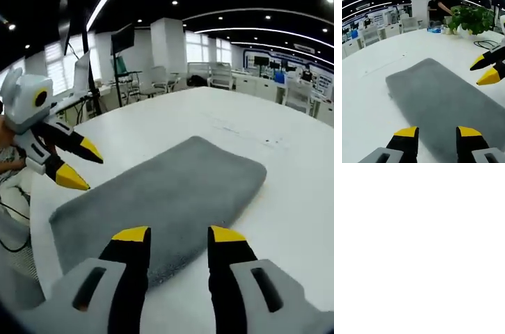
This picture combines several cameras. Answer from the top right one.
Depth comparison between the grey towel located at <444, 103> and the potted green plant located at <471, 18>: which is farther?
potted green plant
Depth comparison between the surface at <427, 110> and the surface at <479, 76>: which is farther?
surface at <479, 76>
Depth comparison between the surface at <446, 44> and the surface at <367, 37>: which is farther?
surface at <367, 37>
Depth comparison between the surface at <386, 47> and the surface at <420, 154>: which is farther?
surface at <386, 47>
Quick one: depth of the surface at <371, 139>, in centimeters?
16.4
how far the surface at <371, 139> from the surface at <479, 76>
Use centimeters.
37.2
